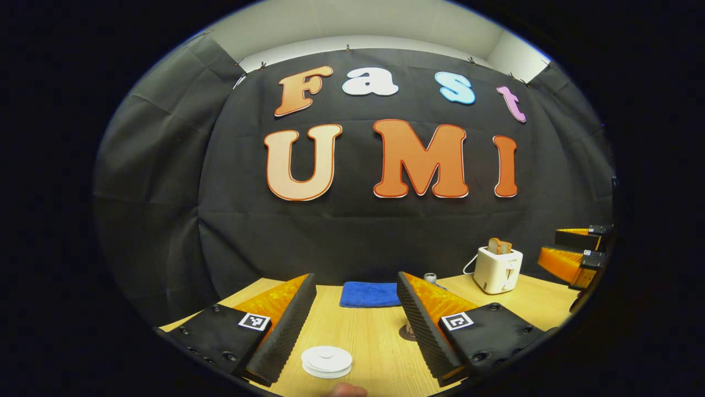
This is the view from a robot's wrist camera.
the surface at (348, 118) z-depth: 59.5 cm
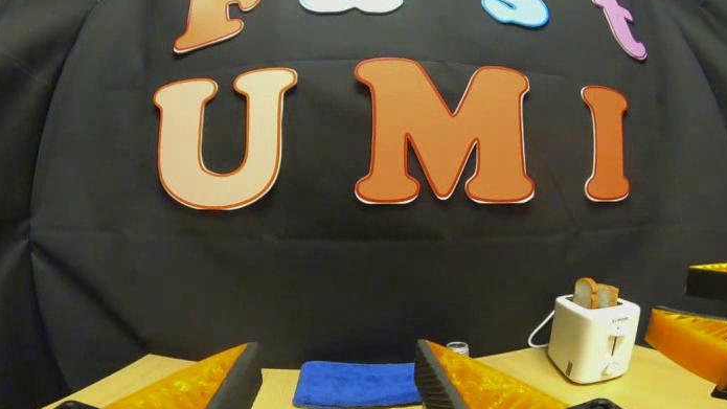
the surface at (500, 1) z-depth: 62.7 cm
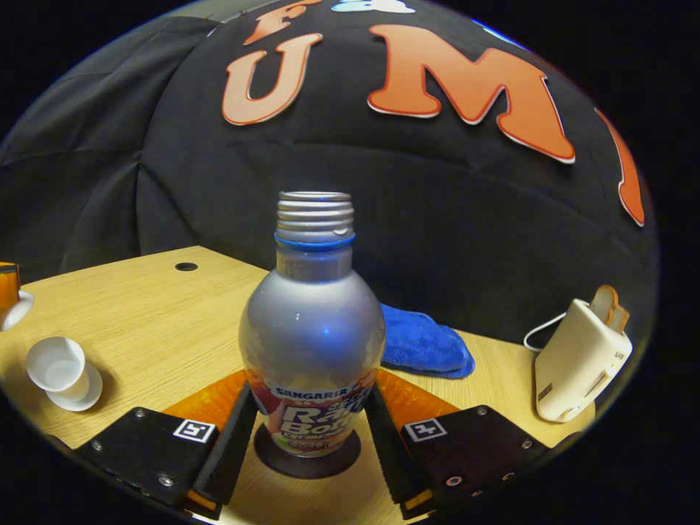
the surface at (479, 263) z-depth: 33.4 cm
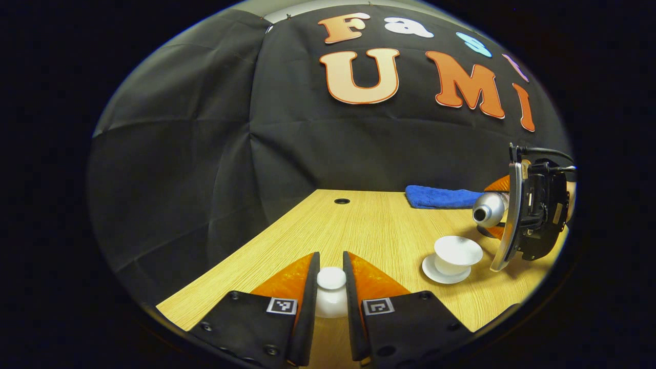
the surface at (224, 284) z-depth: 17.6 cm
